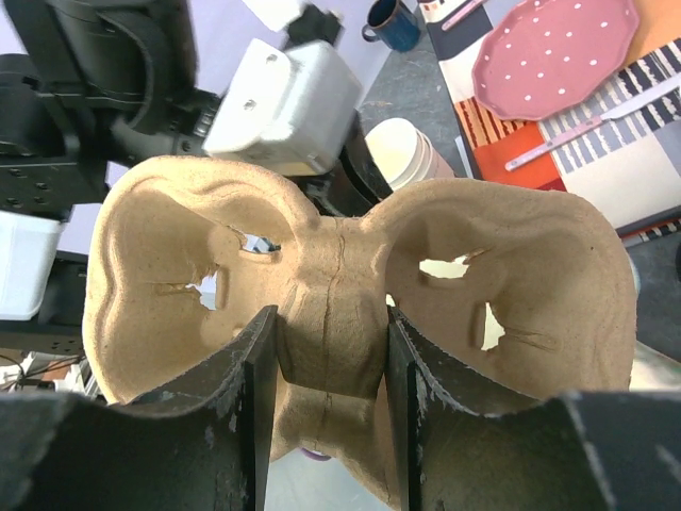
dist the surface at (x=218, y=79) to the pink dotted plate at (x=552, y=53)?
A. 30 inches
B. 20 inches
B.
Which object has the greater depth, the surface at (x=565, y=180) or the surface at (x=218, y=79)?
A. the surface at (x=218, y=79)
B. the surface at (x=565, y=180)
A.
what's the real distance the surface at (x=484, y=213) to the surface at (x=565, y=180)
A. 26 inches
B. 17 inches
B.
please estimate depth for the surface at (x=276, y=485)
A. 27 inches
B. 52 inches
A.
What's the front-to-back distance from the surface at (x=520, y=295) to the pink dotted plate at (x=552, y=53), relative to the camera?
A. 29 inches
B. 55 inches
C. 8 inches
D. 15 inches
D.
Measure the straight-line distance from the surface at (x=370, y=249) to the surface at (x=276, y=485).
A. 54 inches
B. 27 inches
B.
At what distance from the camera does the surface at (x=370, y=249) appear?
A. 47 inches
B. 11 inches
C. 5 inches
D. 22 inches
C.
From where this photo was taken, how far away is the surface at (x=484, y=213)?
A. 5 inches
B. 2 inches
A.
